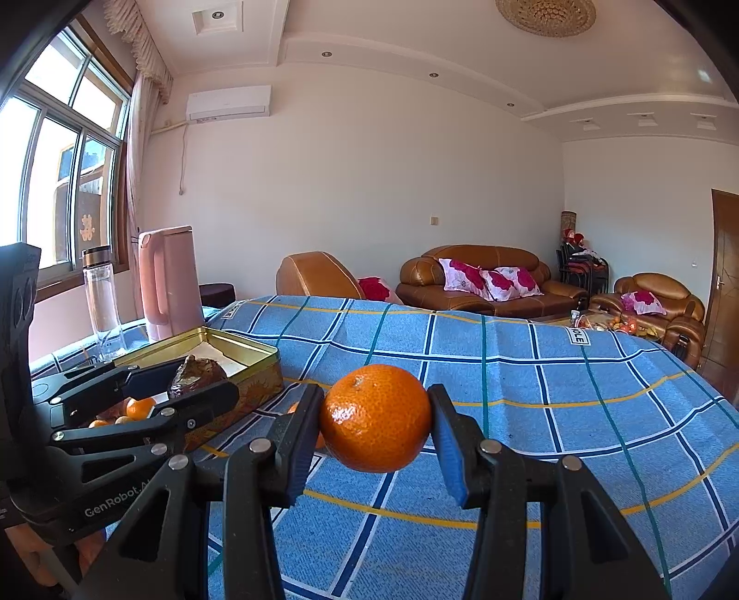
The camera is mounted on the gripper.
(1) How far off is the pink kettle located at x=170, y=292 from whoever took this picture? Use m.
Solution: About 0.432 m
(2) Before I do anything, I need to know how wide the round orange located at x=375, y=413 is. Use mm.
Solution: About 42 mm
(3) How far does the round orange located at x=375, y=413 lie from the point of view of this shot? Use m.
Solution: About 0.094 m
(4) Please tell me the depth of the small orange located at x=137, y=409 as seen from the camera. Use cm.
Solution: About 20.1 cm
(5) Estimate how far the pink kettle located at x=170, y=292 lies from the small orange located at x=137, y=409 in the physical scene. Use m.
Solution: About 0.305 m
